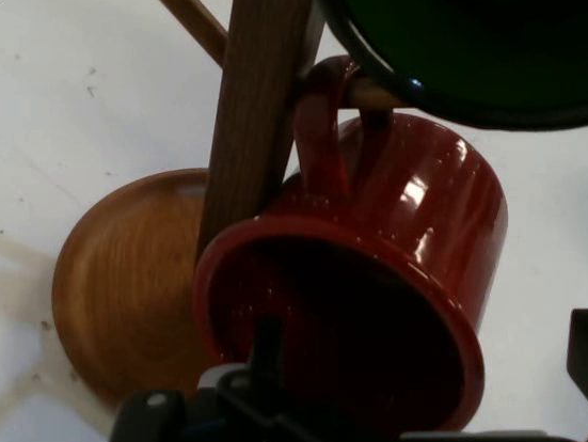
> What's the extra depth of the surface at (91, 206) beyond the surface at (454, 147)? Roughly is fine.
4 inches.
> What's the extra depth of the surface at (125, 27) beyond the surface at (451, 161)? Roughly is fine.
9 inches.
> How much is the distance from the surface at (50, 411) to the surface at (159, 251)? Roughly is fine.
3 inches.
